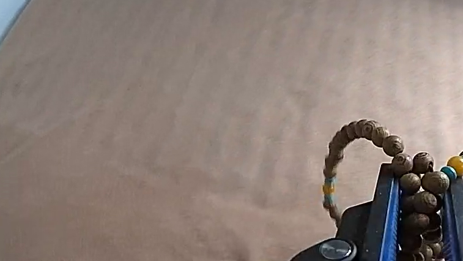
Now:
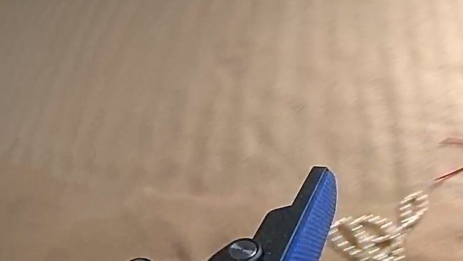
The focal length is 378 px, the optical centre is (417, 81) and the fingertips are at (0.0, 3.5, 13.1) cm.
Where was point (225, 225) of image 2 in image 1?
[287, 240]
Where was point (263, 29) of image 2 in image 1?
[331, 71]
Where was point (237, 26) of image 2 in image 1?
[307, 62]
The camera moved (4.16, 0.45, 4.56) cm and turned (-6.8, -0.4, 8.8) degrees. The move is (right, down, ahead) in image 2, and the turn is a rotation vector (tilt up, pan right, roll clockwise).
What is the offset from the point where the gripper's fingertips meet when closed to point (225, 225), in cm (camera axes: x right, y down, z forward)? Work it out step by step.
Same point in image 1: (287, 240)
Lens distortion: too large to triangulate
Depth by eye ≈ 18.7 cm
Right of the camera ≈ -11.1 cm
Down from the camera ≈ 8.4 cm
Offset = (right, down, depth) - fingertips = (-11.1, 8.4, 18.7) - (0.0, 3.5, 13.1) = (-11.1, 4.9, 5.6) cm
Between the fingers? no
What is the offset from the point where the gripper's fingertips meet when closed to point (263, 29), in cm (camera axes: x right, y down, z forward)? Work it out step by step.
Same point in image 1: (331, 71)
Lens distortion: too large to triangulate
Depth by eye ≈ 26.6 cm
Right of the camera ≈ -11.6 cm
Down from the camera ≈ -3.9 cm
Offset = (right, down, depth) - fingertips = (-11.6, -3.9, 26.6) - (0.0, 3.5, 13.1) = (-11.6, -7.4, 13.5) cm
Between the fingers? no
